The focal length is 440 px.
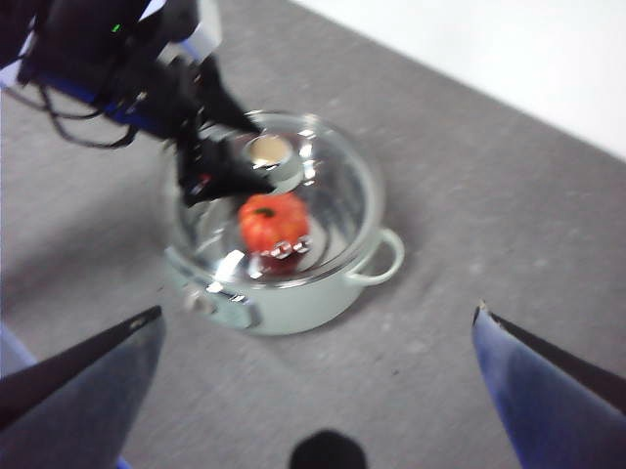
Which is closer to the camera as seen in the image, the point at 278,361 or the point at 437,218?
the point at 278,361

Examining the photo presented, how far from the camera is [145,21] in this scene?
0.34 meters

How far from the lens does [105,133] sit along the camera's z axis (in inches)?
27.58

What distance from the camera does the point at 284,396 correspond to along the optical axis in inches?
18.97

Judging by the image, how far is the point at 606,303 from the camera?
1.836 ft

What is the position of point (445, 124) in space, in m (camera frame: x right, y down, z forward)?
(0.208, -0.181, 0.738)

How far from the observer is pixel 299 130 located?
52.2 cm

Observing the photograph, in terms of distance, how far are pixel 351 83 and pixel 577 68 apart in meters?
0.36

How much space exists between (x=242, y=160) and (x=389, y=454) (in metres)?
0.33

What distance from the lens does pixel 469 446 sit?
0.46 metres

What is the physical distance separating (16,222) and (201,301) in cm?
34.1

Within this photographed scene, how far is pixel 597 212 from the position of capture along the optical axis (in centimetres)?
64.1

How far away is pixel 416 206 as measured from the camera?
0.64 m

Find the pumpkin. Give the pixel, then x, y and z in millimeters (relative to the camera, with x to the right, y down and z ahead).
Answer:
(274, 223), at (-51, -11, 482)

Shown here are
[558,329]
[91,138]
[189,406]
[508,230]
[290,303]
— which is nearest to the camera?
[290,303]

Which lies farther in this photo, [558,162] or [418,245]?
[558,162]

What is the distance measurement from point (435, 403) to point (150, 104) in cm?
41.3

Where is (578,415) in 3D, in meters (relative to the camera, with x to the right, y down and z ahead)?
(0.051, 0.036, 0.087)
